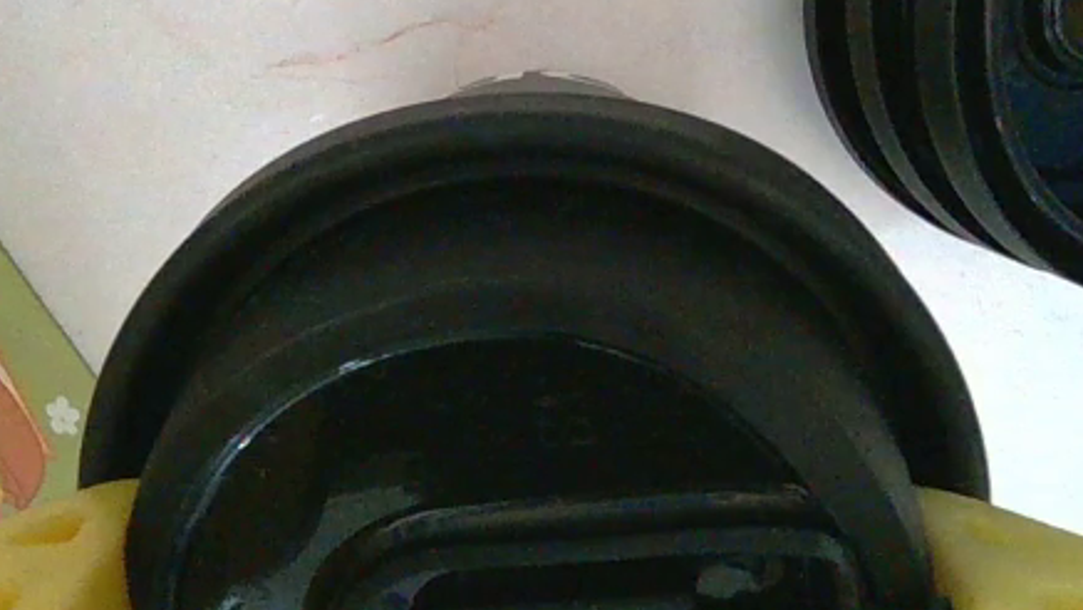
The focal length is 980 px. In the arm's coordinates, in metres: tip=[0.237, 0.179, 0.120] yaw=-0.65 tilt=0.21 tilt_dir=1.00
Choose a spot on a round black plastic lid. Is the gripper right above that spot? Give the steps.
Round black plastic lid: at (543, 588)
Going straight down, the gripper lands at: (527, 539)
Offset right in the image ≈ 0.002 m
Offset up in the image ≈ 0.004 m
Image right, in the arm's axes = (cos(yaw), sin(yaw)) = (cos(-0.65), sin(-0.65)) = (0.796, -0.605)
Image up, in the arm's axes = (-sin(yaw), cos(yaw)) = (0.605, 0.796)
Move = offset right × image right + offset up × image up = 0.002 × (0.796, -0.605) + 0.004 × (0.605, 0.796) = (0.004, 0.002) m
Target = tip + move = (0.237, 0.179) + (0.004, 0.002) = (0.241, 0.181) m
Length of the move = √(0.004² + 0.002²) = 0.004 m
Lined up (within 0.02 m)? 0.004 < 0.02, so yes
